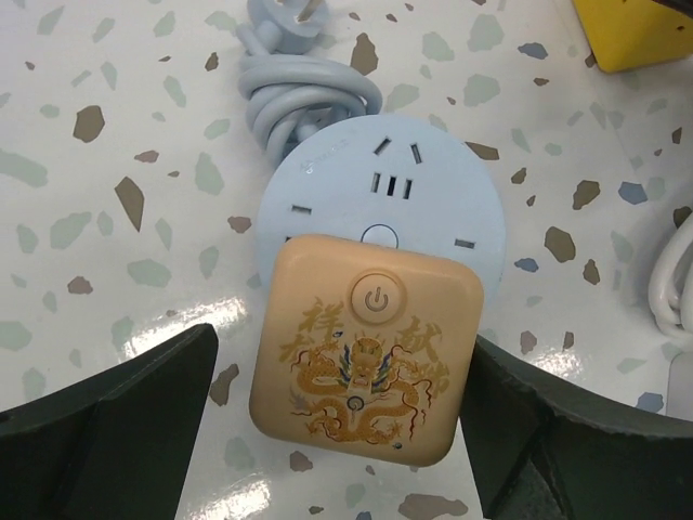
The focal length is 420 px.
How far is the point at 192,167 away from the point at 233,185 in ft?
0.072

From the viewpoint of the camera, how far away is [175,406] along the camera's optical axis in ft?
0.366

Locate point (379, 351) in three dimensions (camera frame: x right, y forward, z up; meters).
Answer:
(0.007, 0.110, -0.023)

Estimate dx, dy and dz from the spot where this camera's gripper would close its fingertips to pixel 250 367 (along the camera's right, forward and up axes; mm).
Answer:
(-39, 46, -24)

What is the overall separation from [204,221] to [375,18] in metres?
0.138

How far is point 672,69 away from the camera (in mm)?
228

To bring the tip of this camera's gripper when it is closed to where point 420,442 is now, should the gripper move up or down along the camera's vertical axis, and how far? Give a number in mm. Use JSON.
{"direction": "down", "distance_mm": 23}

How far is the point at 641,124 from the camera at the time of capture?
223 millimetres

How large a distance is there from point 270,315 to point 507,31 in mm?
207

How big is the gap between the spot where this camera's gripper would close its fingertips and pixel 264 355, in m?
0.040

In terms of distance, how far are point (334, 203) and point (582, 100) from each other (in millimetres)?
155

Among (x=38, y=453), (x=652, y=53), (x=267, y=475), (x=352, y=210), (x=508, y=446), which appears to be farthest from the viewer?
(x=652, y=53)

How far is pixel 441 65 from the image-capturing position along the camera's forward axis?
8.64 inches

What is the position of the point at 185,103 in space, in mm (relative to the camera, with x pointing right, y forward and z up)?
(-83, 208, 79)

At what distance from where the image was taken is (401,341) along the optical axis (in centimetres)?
11.1

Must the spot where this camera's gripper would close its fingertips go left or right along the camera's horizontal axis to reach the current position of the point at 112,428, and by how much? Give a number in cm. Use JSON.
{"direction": "left", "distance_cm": 3.9}

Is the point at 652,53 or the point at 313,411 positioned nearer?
the point at 313,411

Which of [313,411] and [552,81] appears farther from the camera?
[552,81]

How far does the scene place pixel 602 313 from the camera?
0.207 metres

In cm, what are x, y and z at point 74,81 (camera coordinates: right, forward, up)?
(-13.8, 20.6, 9.0)

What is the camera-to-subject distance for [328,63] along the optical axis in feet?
0.534

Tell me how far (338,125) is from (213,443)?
148 mm

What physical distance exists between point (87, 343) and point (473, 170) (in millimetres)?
185

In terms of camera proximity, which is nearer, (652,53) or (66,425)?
(66,425)

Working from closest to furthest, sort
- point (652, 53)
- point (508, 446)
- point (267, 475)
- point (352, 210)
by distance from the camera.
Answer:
1. point (508, 446)
2. point (352, 210)
3. point (267, 475)
4. point (652, 53)

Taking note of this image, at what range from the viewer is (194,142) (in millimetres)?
206

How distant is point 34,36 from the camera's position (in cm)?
20.8
